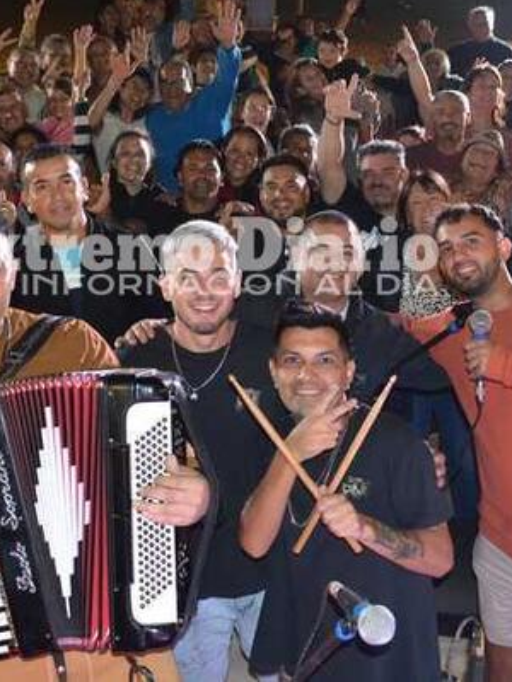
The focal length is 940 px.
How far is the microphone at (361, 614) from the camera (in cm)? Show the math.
Opposite edges: (326, 592), (396, 630)
Physical size parallel to the image plane ≈ 20.5 cm
Apparent size = √((396 − 326)² + (630 − 592)²) = 80 px
Depth = focal length × physical size ÷ apparent size = 940 × 20.5 ÷ 80 = 240.9 cm
